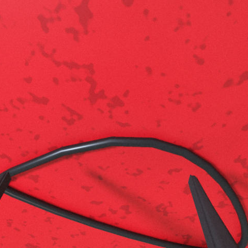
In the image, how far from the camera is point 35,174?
15.8cm

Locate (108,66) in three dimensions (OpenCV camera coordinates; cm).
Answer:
(-0.8, -2.8, 11.3)

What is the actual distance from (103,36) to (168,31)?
0.030 meters

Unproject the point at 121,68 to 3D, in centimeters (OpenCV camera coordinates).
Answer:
(-0.1, -2.8, 11.4)

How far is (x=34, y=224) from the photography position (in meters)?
0.193

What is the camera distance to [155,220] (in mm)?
184

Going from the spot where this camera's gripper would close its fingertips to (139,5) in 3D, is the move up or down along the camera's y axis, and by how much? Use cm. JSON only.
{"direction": "up", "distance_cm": 7.7}

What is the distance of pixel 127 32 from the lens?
104mm

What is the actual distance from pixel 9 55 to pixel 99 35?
47mm

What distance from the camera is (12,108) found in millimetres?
129

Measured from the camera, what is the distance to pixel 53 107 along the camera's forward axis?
12.8 cm

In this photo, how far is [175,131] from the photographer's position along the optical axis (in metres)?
0.134

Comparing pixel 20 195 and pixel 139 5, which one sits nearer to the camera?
pixel 139 5

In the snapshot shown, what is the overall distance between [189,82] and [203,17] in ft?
0.099

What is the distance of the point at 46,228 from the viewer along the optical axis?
0.643 ft

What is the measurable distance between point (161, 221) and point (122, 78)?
0.126 meters

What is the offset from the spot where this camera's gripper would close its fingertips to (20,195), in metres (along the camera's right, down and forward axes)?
(-0.063, 0.026, 0.052)

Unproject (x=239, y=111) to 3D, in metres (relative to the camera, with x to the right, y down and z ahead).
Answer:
(0.063, -0.007, 0.125)

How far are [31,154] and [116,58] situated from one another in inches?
3.36

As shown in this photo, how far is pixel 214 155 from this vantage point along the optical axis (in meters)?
0.143

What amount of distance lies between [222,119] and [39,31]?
0.344 feet
